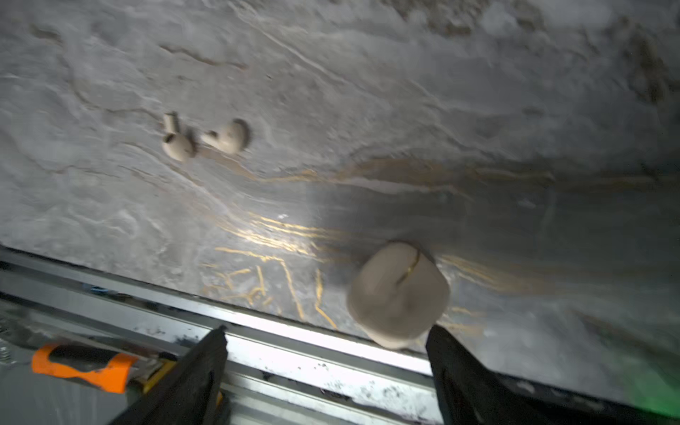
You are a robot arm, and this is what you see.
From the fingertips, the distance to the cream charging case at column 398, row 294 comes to five centimetres.
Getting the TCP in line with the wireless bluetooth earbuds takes nine centimetres left and five centimetres up.
